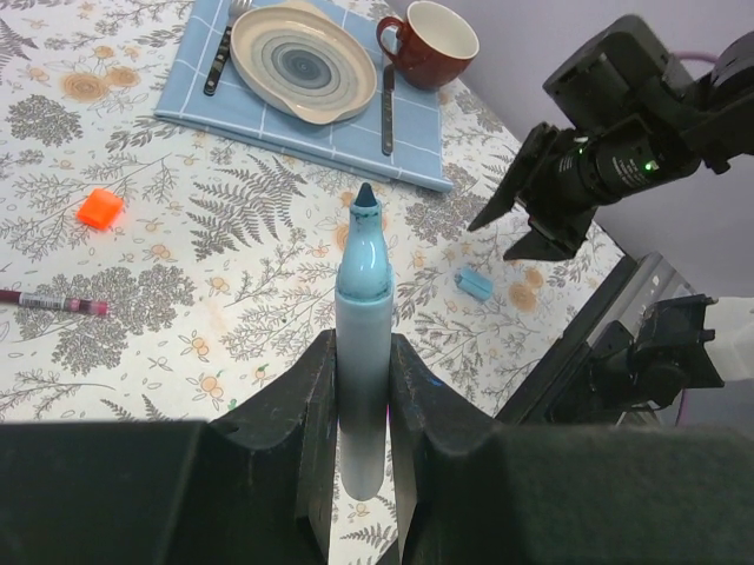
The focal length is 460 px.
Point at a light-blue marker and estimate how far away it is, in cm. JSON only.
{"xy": [365, 283], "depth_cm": 10.6}
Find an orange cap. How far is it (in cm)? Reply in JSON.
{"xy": [100, 208], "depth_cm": 39.7}
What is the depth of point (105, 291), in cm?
37.9
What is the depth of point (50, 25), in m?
0.48
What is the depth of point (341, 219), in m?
0.51
